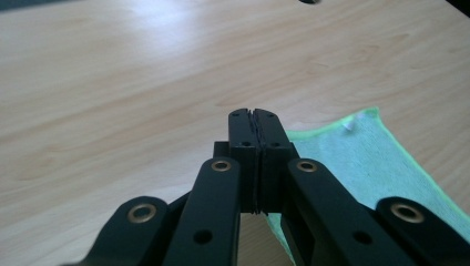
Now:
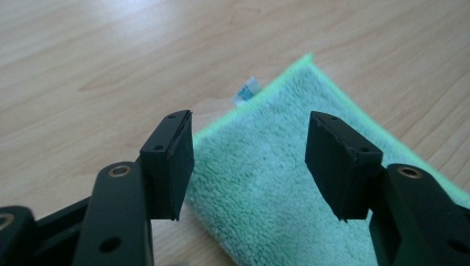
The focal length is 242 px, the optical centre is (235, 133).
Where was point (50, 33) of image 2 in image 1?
[192, 65]
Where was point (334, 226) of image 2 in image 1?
hidden
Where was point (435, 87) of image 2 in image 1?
[445, 134]
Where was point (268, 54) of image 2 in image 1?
[334, 98]
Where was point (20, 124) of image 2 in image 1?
[181, 123]
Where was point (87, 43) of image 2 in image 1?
[216, 75]
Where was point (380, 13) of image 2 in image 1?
[408, 79]
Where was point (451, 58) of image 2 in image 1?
[457, 116]
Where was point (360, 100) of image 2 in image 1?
[395, 136]
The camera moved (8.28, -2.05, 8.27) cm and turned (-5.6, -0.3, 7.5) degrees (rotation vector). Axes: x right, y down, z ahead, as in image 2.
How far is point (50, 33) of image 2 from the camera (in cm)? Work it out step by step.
Same point in image 1: (192, 65)
Lens distortion: small
Corrected for the turn = (192, 65) rotated by (5.6, 0.3, -7.5) degrees = (182, 45)
Parallax in x = 182 - 50 = 132 px
Pixels from centre = 182 - 235 = -53 px
Depth = (focal length * move right - pixels from centre * move ahead) / parallax = (242 * 8.28 - (-53) * 8.27) / 132 = (2003.76 - (-438.31)) / 132 = 2442.07 / 132 = 18.5 cm
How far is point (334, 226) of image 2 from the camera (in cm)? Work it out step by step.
Same point in image 1: hidden, so can't triangulate
Depth ~ 12.9 cm
